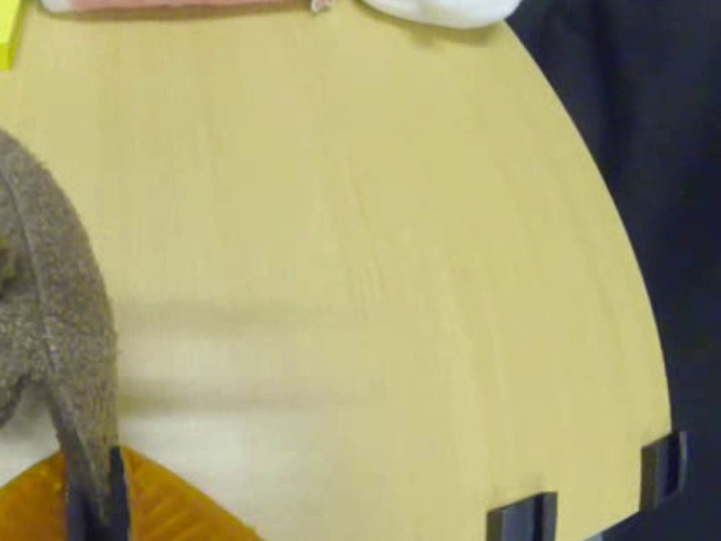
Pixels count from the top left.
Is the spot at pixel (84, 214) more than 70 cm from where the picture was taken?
no

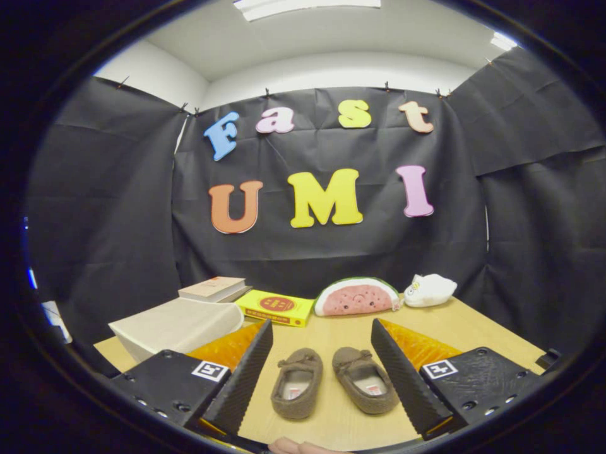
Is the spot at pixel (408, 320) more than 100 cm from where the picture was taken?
no

